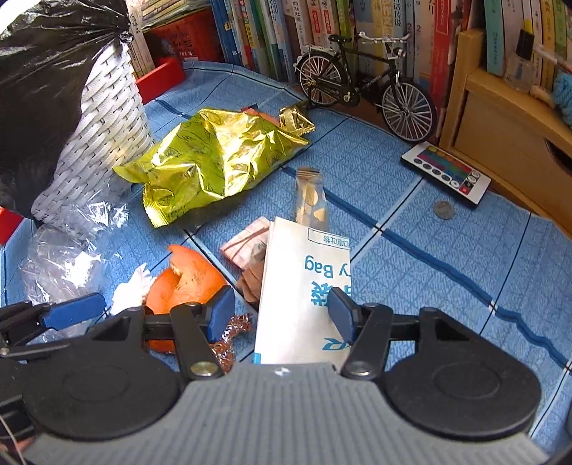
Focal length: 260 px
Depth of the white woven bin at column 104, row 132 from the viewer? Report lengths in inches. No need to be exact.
8 in, roughly.
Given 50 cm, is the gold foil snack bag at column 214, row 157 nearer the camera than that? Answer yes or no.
Yes
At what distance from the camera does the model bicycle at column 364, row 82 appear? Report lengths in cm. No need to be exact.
The camera is 24 cm from the model bicycle at column 364, row 82.
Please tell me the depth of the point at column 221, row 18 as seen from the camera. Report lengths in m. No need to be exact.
The depth is 0.30 m.
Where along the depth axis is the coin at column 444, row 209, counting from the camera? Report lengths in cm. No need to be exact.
It's roughly 19 cm from the lens.
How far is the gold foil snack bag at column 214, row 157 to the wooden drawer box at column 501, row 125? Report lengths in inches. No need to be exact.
Straight line: 10 in.
